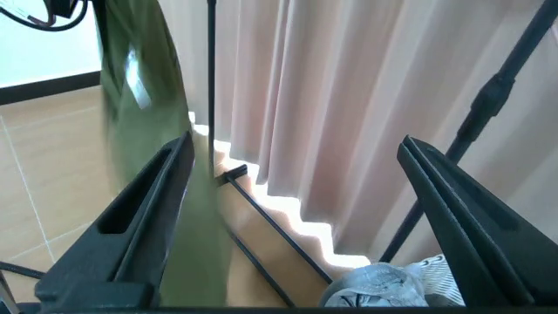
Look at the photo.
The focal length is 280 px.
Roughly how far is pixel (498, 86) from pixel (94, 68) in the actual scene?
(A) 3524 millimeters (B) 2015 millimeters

B

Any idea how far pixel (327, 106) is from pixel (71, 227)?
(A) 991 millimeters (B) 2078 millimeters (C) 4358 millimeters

A

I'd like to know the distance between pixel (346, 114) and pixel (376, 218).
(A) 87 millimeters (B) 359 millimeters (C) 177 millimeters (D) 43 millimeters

B

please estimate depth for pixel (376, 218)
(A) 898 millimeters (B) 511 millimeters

A

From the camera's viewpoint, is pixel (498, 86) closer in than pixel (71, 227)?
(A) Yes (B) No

A

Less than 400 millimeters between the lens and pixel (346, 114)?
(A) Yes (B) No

B

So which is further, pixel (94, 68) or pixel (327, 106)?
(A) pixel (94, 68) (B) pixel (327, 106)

A

